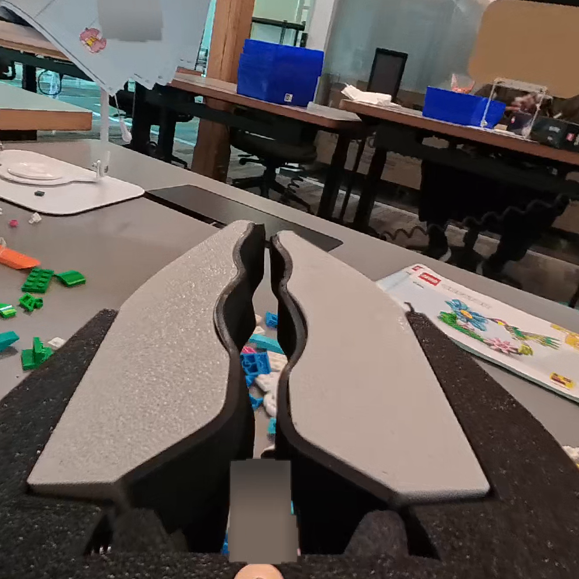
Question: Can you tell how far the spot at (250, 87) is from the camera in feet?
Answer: ~6.3 ft

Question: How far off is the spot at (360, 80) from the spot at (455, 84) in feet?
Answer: ~6.5 ft

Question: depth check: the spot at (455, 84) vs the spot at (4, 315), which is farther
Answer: the spot at (455, 84)

